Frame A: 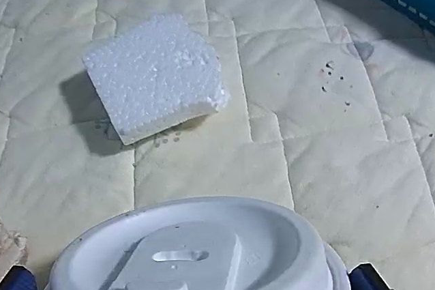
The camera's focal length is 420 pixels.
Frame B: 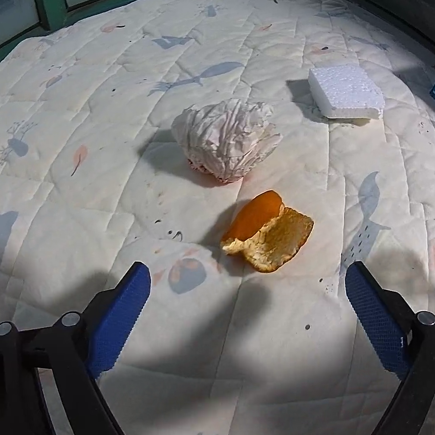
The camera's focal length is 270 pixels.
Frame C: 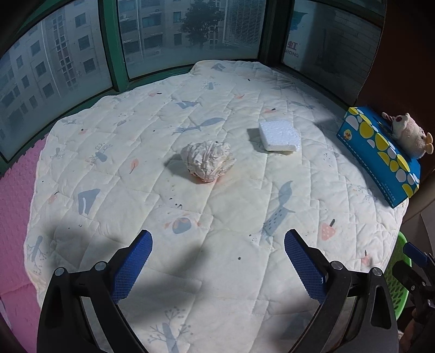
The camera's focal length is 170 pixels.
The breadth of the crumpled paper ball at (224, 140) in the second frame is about 6.2 cm.
